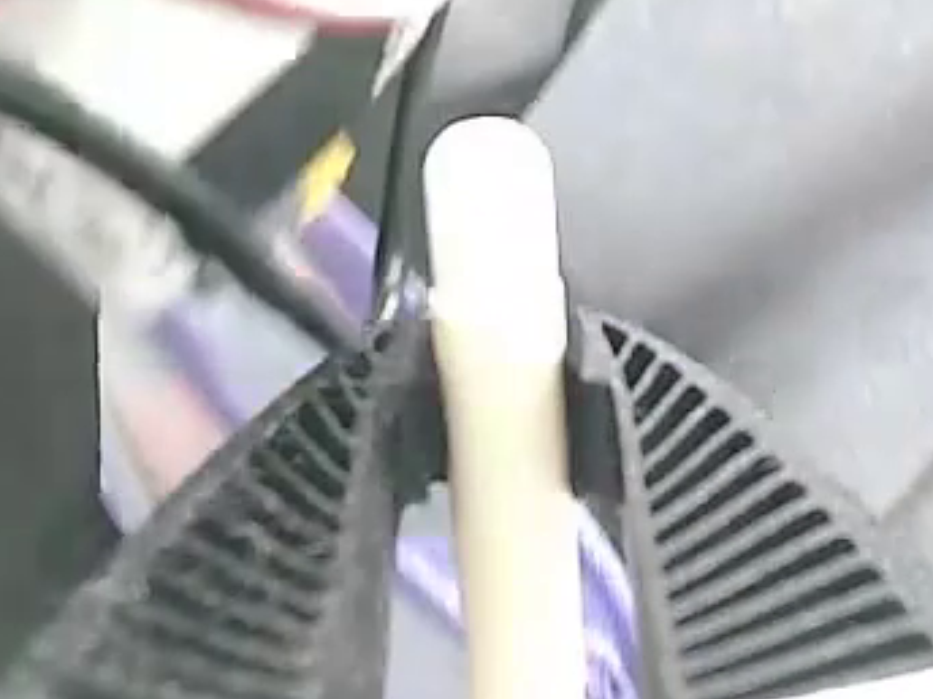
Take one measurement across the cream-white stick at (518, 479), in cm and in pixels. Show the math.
True size ≈ 1.2 cm
Opposite edges: (451, 483), (568, 477)
Size in the image = √((568 - 451)² + (483 - 477)²) = 117 px
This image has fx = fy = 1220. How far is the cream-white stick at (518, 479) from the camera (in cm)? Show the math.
Depth = focal length · true size / size in the image = 1220 · 1.2 / 117 = 12.5 cm
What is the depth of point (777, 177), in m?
0.59
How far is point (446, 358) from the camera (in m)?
0.12
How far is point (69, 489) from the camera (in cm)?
30.1
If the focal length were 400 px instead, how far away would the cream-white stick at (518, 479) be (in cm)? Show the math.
Depth = focal length · true size / size in the image = 400 · 1.2 / 117 = 4.1 cm
